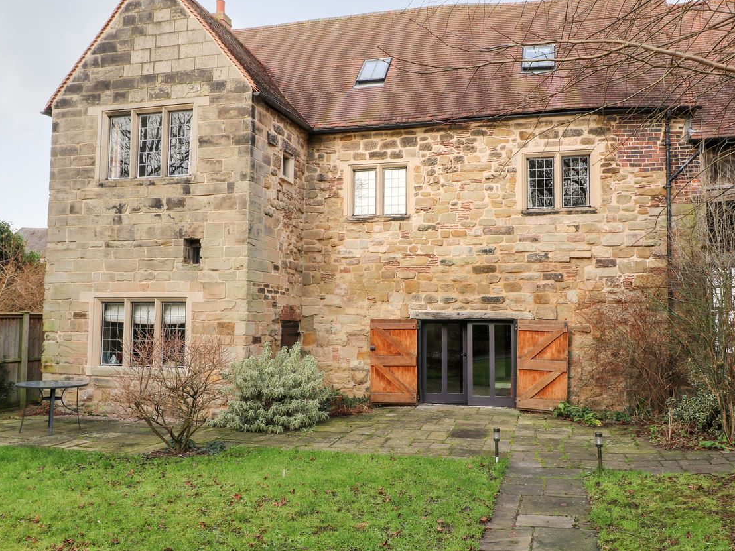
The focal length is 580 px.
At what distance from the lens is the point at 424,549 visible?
455 cm

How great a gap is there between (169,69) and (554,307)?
28.3 feet

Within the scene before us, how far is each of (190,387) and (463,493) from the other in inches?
161

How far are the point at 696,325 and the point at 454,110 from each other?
20.2ft

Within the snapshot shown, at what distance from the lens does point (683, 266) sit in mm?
9178

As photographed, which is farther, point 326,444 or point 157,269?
point 157,269

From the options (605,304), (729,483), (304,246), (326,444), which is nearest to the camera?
(729,483)

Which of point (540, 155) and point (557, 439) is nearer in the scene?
point (557, 439)

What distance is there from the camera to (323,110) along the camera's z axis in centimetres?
1285

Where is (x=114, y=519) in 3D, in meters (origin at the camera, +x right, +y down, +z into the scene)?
(-2.34, 2.26, 5.39)

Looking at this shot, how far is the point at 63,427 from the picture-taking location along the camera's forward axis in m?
10.00

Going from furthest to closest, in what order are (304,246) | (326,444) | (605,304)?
(304,246) → (605,304) → (326,444)

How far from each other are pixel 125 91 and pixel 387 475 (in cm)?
895

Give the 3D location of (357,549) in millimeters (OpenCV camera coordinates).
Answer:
(-79, 2199, 4579)

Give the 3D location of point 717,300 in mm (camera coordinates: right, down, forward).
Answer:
(5253, 378, 8409)

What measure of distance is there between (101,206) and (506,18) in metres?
9.64

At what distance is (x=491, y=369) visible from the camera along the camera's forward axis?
37.9 feet

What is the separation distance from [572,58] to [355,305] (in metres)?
10.1

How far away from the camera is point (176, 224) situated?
10824 millimetres

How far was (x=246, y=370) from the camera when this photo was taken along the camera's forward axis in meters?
9.82

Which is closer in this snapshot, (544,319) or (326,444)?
(326,444)

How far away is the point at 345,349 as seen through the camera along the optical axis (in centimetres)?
1208

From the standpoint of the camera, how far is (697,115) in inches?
418
